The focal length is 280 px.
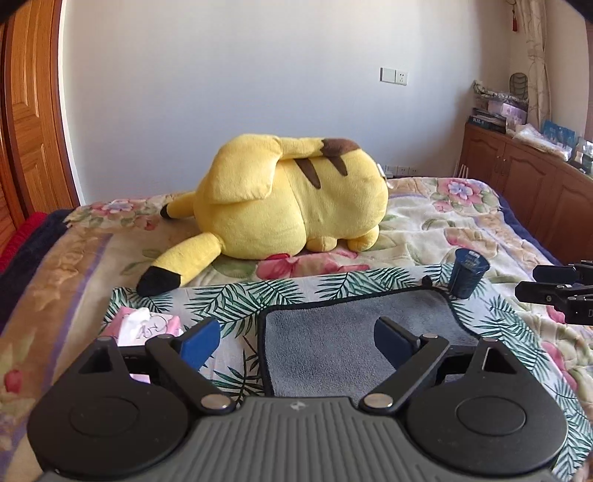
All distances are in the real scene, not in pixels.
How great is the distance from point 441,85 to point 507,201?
2.633 ft

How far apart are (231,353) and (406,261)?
0.383 m

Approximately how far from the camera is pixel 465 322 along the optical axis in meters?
0.368

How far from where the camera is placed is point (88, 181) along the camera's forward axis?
4.217ft

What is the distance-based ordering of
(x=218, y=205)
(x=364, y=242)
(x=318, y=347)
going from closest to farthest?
(x=318, y=347) → (x=218, y=205) → (x=364, y=242)

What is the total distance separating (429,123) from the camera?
4.677 ft

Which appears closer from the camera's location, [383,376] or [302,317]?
[383,376]

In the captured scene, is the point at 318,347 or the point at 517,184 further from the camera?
the point at 517,184

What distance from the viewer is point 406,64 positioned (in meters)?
1.205

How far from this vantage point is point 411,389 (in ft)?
0.209

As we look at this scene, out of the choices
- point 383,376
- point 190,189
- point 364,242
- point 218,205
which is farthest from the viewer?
point 190,189

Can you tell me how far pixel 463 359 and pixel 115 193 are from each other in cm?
180.4

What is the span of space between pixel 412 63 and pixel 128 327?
1.741 m

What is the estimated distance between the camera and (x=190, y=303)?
15.31 inches

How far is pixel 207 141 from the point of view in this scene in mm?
1333

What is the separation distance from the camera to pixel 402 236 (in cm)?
60.5

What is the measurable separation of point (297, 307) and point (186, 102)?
1321 millimetres

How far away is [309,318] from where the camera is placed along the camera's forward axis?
369 mm

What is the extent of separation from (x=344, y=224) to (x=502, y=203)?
72.2 cm

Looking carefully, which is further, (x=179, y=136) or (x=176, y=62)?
(x=179, y=136)

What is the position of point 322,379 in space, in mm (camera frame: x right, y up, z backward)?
(25, -136, -287)

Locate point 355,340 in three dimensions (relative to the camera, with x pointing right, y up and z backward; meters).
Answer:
(0.071, -0.106, -0.338)

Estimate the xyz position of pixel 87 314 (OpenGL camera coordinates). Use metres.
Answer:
(-0.354, -0.095, -0.353)
